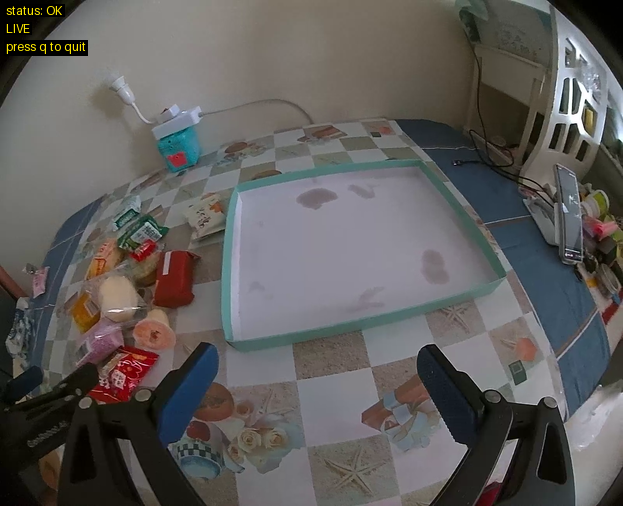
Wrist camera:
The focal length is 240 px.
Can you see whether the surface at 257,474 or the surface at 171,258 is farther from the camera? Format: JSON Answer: {"result": "surface at 171,258"}
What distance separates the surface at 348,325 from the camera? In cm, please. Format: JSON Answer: {"result_cm": 21}
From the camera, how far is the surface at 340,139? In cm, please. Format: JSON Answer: {"result_cm": 44}
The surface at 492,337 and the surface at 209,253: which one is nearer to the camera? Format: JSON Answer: {"result": "surface at 492,337"}
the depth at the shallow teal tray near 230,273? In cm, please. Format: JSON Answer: {"result_cm": 24}
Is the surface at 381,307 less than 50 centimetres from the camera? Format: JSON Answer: {"result": true}
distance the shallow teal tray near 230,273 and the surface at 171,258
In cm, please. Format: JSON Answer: {"result_cm": 9}
